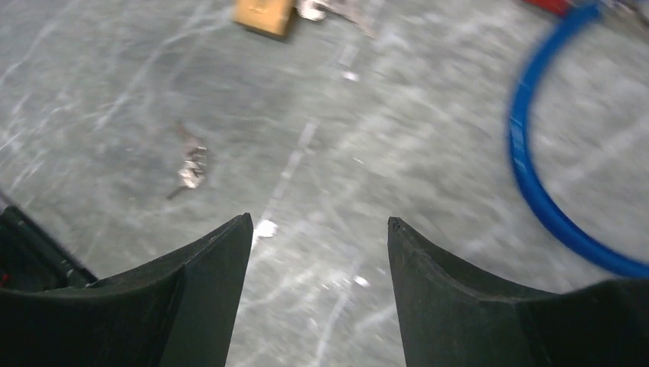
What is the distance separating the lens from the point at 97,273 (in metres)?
0.300

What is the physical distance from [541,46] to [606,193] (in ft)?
0.303

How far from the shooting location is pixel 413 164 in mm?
218

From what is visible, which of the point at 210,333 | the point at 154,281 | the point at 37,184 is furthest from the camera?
the point at 37,184

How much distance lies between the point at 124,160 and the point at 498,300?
0.327m

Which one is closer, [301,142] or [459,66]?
[459,66]

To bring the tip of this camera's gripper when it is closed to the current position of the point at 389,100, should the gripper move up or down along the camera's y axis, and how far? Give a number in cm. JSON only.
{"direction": "up", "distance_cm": 7.4}

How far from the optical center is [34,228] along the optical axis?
1.079 feet

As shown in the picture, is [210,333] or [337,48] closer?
[210,333]

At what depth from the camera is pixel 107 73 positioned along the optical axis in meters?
0.311

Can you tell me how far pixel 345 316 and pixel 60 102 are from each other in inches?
13.61

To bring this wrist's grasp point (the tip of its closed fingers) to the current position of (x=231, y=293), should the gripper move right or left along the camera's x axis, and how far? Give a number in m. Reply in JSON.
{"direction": "left", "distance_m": 0.030}

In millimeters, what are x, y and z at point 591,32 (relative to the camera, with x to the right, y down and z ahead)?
(152, -87, 191)

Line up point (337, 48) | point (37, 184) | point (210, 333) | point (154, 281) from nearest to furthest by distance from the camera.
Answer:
point (154, 281) → point (210, 333) → point (337, 48) → point (37, 184)

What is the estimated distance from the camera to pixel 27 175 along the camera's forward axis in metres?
0.338

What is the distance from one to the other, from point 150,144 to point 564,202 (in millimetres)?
312

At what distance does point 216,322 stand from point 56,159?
1.085 feet

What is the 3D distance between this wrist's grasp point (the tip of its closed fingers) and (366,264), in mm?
89

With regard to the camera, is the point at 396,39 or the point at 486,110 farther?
the point at 396,39

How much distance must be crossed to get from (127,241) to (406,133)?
10.03 inches

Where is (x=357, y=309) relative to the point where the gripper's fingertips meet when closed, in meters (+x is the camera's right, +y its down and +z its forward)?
(0.024, 0.067, 0.075)

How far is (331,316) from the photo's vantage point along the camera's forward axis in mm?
229

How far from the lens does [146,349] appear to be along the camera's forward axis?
0.066 meters

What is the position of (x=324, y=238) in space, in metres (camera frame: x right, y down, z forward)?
(-0.004, 0.040, 0.234)

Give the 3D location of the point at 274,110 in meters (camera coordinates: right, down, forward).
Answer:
(-0.043, -0.055, 0.253)

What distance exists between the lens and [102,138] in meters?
0.308

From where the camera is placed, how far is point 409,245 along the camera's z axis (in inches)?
4.23
